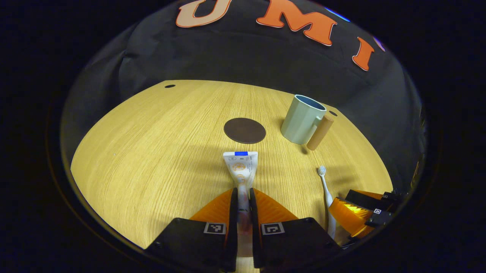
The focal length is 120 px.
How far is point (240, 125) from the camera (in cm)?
28.3
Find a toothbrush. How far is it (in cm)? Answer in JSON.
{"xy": [321, 171], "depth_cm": 19.7}
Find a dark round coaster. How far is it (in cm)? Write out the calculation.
Position in the image: (245, 131)
Edge pixels: (224, 126), (265, 134)
Apparent size = √((265 - 224)² + (134 - 126)²) = 42 px
Actual size ≈ 9.7 cm
Depth = focal length · actual size / apparent size = 120 · 9.7 / 42 = 27.7 cm
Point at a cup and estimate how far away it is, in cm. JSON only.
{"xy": [304, 125], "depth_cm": 22.9}
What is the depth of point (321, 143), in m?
0.28
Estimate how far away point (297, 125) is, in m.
0.24
